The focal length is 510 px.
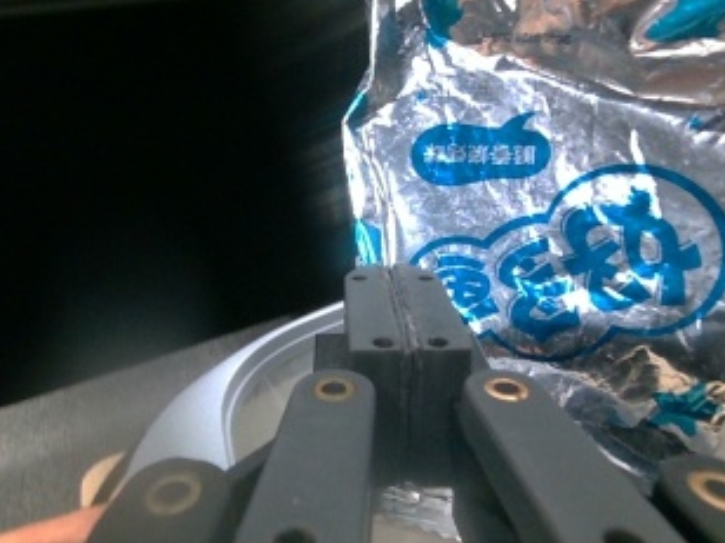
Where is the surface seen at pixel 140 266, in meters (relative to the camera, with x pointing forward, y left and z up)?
(1.247, 0.552, 0.012)

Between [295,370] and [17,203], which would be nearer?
[295,370]

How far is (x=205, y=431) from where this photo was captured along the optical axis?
0.171 meters

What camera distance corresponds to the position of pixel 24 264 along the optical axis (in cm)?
113.0

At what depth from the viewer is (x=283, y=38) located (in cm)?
109.9

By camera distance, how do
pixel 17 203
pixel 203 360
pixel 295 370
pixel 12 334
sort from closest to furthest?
pixel 295 370 < pixel 17 203 < pixel 12 334 < pixel 203 360

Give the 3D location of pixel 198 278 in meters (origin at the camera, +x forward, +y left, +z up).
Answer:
(1.333, 0.431, -0.019)

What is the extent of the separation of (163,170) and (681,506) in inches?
47.64

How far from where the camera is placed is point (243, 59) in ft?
3.571

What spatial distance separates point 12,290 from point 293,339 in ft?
4.002

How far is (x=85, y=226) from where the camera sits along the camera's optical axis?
1.139 metres

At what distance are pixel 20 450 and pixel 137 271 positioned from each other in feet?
2.110

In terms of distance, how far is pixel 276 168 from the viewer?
124.4 cm

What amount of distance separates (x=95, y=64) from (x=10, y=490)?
3.533 feet

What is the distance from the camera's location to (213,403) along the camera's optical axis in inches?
7.19

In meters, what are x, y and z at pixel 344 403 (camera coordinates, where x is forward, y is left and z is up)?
(0.068, 0.002, -0.018)

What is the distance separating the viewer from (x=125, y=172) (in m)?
1.106

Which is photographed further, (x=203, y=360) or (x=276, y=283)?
(x=203, y=360)

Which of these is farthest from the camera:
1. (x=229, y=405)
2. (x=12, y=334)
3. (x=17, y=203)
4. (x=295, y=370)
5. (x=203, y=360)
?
(x=203, y=360)

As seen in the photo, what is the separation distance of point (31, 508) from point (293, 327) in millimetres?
1383

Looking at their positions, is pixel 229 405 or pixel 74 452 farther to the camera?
pixel 74 452

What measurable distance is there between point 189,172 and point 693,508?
1219 millimetres

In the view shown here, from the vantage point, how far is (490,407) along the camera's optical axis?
0.227 ft
